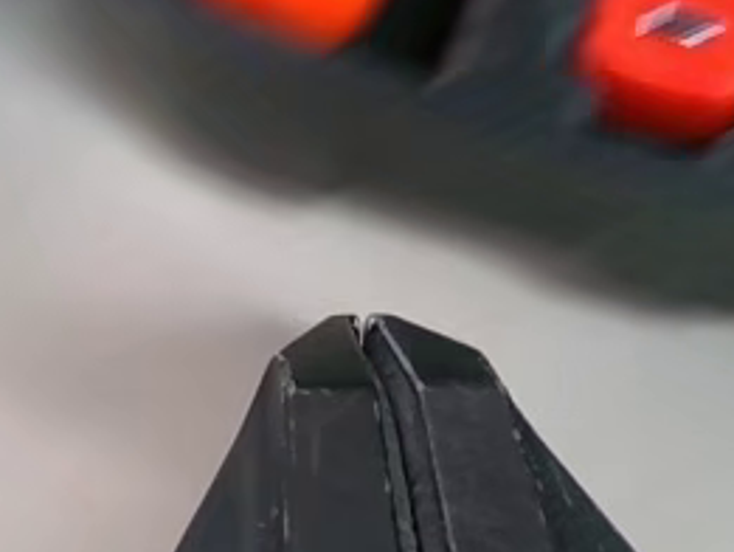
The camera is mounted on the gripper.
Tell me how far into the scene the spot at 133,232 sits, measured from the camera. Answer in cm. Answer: 11.5
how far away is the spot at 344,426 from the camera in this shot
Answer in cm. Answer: 7.2
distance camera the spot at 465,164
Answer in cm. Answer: 10.3
